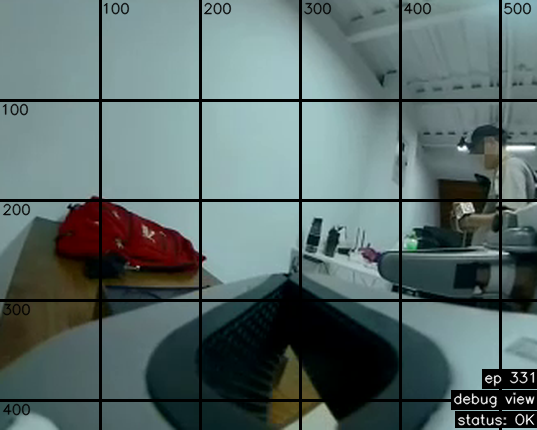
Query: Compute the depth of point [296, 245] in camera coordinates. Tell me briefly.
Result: I'd say 186.0 cm.
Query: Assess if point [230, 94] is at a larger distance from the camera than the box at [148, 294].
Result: yes
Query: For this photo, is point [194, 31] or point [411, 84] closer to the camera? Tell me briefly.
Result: That would be point [194, 31].
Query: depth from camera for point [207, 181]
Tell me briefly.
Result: Around 125.7 cm.
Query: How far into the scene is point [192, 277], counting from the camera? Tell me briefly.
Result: Approximately 82.2 cm.
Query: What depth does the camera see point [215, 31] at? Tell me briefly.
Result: Estimated at 106.9 cm.
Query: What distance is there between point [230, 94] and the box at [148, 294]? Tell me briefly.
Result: About 111.3 cm.
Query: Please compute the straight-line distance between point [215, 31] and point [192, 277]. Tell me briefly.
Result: 119.8 cm or so.
